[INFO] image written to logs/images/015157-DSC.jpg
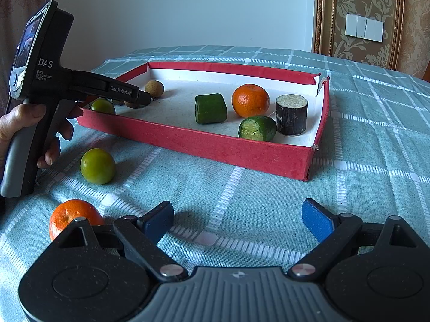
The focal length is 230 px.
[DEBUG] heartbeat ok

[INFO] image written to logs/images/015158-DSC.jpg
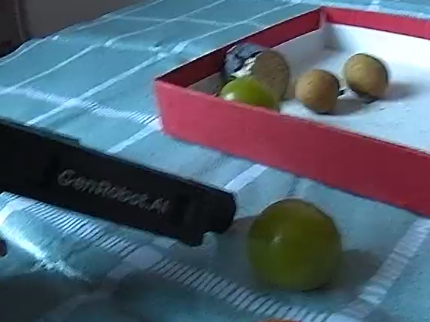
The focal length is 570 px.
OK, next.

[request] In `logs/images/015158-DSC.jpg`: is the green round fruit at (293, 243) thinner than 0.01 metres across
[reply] No.
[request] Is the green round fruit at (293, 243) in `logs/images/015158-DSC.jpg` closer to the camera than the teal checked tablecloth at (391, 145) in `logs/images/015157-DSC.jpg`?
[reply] Yes.
